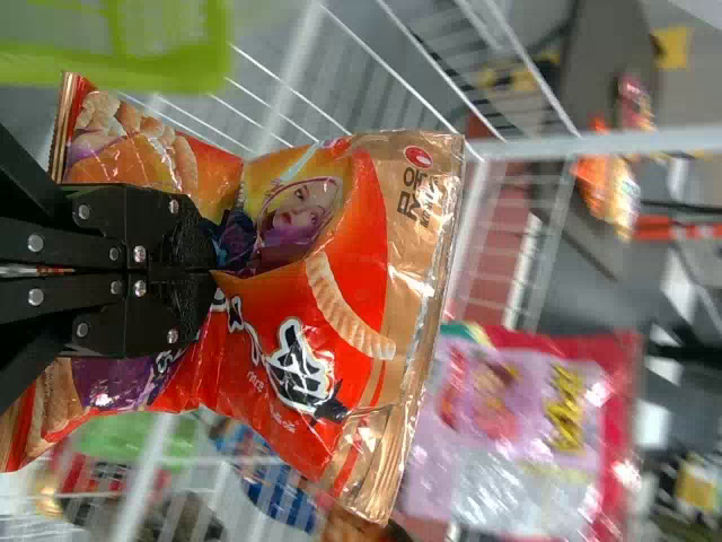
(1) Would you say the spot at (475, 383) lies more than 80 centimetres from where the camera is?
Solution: No.
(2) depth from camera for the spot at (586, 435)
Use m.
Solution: 0.327 metres.
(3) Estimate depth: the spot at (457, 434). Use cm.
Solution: 33.9 centimetres.
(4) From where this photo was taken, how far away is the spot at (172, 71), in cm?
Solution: 34.3 centimetres.
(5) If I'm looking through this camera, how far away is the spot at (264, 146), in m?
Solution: 0.305 metres.
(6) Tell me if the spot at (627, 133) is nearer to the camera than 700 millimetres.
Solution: Yes.
